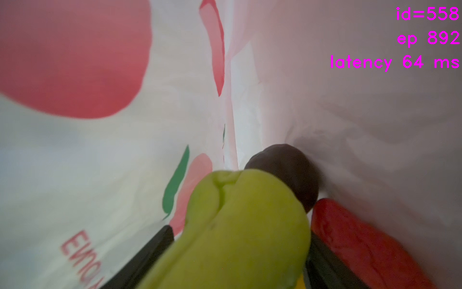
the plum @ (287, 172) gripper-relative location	4 centimetres to the right / 1 centimetre up / 3 centimetres forward
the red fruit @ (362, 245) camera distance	9 centimetres
